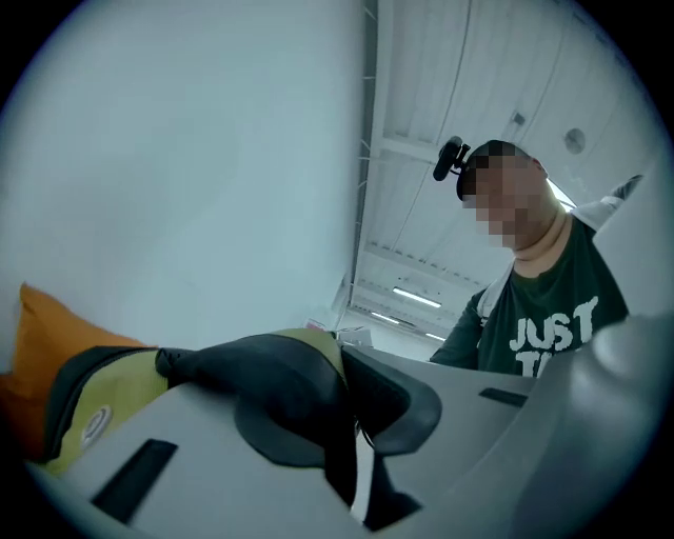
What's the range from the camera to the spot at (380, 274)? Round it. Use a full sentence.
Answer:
The spot at (380, 274) has a depth from the camera of 3.46 metres.
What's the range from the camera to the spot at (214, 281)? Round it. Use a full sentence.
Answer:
The spot at (214, 281) has a depth from the camera of 0.45 metres.
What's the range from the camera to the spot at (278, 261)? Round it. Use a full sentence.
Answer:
The spot at (278, 261) has a depth from the camera of 0.79 metres.
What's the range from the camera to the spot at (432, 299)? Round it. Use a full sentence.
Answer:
The spot at (432, 299) has a depth from the camera of 3.32 metres.
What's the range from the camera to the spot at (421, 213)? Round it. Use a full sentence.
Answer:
The spot at (421, 213) has a depth from the camera of 1.85 metres.
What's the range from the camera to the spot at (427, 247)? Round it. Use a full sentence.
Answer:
The spot at (427, 247) has a depth from the camera of 2.33 metres.
